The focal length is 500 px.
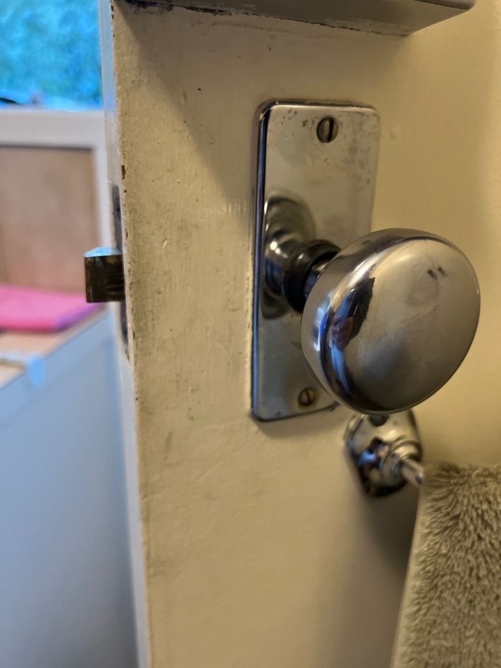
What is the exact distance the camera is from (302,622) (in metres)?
0.24

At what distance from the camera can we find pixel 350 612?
0.82 feet

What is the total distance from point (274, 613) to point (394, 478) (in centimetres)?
8

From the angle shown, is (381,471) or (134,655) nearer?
(381,471)

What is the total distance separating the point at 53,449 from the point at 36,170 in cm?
43

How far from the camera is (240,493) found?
0.20m

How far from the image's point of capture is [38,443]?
23.5 inches

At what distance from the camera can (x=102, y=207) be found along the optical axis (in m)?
0.76

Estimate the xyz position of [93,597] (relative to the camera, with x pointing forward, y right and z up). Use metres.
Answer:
(0.73, -0.23, -0.38)

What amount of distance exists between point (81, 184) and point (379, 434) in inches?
27.0

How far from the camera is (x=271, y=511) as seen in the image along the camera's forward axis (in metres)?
0.21

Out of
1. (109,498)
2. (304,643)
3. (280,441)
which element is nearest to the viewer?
(280,441)

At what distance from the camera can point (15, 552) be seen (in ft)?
1.83

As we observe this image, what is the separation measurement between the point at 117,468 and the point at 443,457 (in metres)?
0.63

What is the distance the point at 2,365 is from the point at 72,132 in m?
0.38

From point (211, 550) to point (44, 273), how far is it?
0.73 meters

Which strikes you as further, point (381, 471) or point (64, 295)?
point (64, 295)

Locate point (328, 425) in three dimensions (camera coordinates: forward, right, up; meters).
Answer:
(0.21, 0.03, -0.04)

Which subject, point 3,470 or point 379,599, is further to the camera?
point 3,470

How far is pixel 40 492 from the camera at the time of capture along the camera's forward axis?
1.96 feet

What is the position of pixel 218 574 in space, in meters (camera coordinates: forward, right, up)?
(0.21, -0.01, -0.10)

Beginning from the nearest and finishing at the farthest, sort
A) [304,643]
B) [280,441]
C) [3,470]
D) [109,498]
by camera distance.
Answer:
[280,441] < [304,643] < [3,470] < [109,498]

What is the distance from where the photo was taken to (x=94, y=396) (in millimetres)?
726
